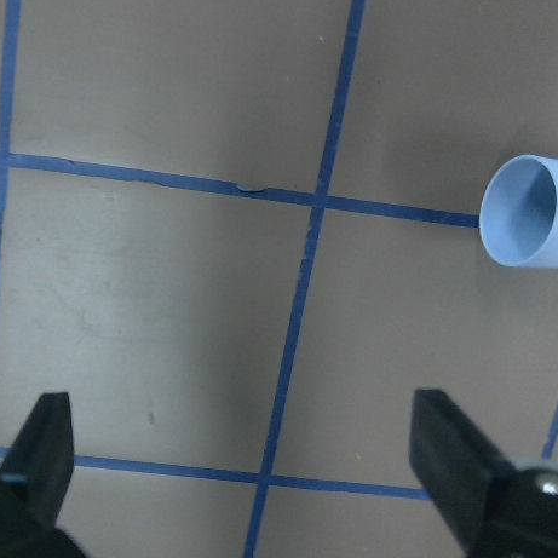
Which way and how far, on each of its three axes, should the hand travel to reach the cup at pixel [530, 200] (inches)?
9.1 in to the right; 1.2 in up; 11.1 in forward
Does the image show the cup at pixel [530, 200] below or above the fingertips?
above
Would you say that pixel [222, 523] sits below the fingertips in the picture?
yes
